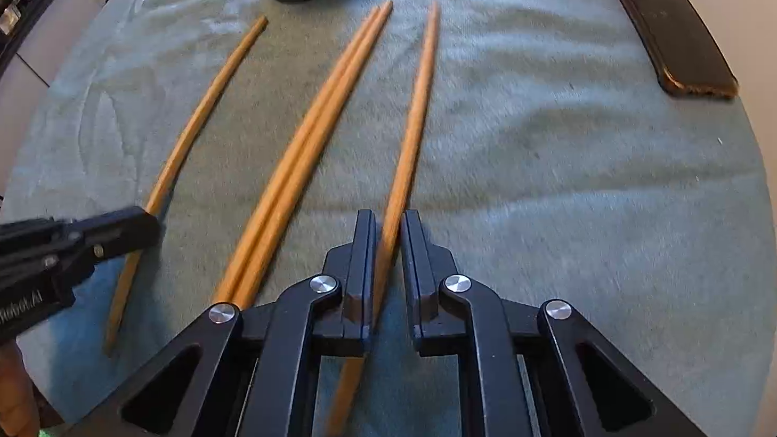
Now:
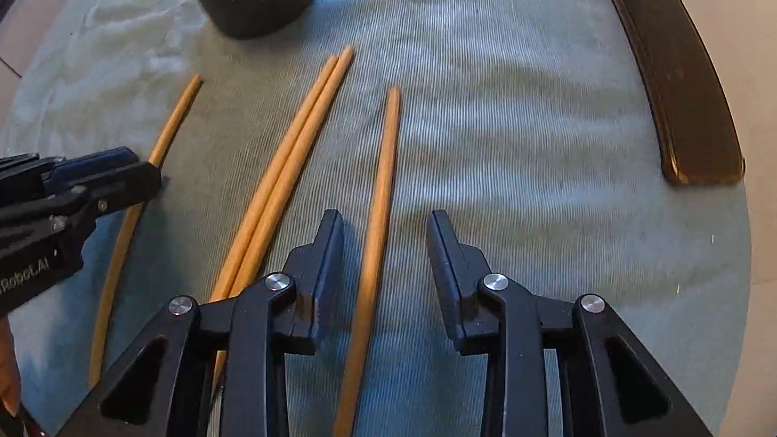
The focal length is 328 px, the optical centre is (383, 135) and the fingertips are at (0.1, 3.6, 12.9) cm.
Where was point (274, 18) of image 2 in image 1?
out of view
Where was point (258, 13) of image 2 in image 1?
out of view
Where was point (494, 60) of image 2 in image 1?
[505, 6]
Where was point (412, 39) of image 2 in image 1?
out of view
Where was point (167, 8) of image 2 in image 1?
out of view
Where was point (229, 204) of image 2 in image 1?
[288, 117]
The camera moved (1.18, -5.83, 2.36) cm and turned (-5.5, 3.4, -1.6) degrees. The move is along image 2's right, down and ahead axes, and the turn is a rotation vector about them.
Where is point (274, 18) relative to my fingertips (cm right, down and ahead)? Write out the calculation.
Match in image 1: out of view, so can't triangulate
Depth ≈ 17.0 cm
Right of the camera ≈ -6.1 cm
Down from the camera ≈ -6.6 cm
From the fingertips = (right, down, depth) - fingertips = (-6.1, -6.6, 17.0) - (0.1, 3.6, 12.9) = (-6.2, -10.2, 4.1) cm
Would closing now pinch that exact spot? no
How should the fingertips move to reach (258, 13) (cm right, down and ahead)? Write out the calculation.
Match in image 1: out of view, so can't triangulate
Depth ≈ 16.2 cm
Right of the camera ≈ -6.8 cm
Down from the camera ≈ -6.7 cm
From the fingertips = (right, down, depth) - fingertips = (-6.8, -6.7, 16.2) - (0.1, 3.6, 12.9) = (-6.9, -10.3, 3.3) cm
Would closing now pinch that exact spot? no
